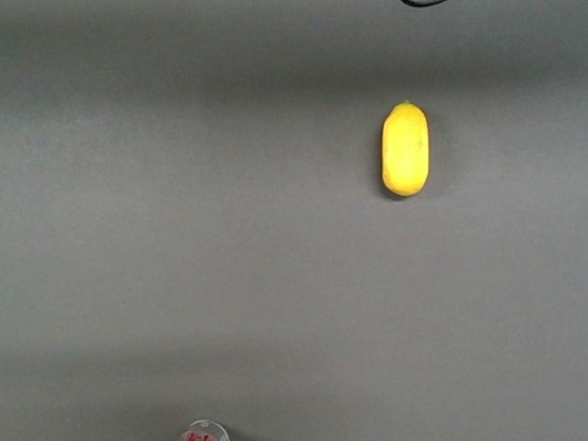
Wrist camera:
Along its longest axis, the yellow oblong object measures 0.087 meters.
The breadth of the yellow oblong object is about 0.041 meters.
